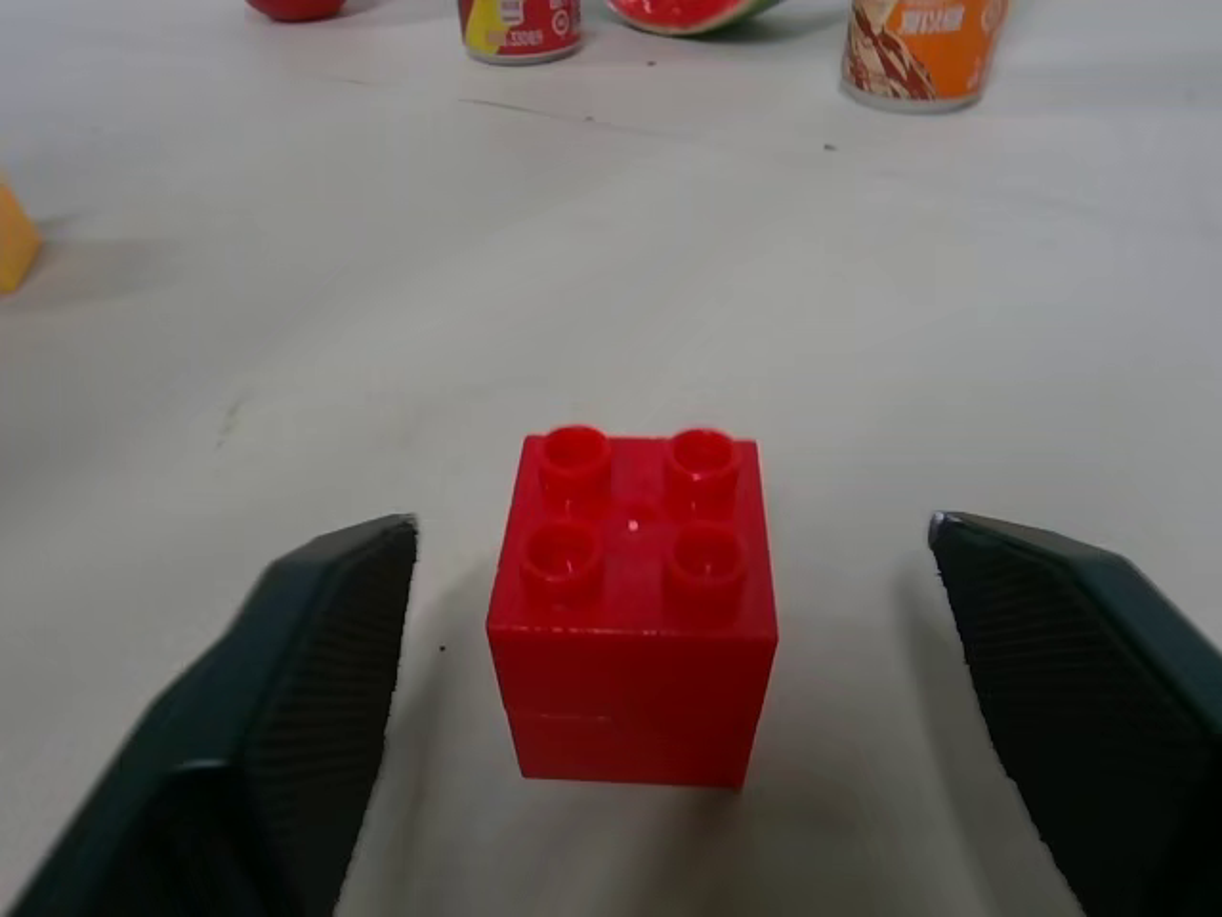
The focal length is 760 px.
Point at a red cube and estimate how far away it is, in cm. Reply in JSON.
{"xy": [636, 600], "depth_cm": 8.3}
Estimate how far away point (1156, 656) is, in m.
0.062
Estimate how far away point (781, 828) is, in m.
0.096
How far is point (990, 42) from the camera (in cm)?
26.7
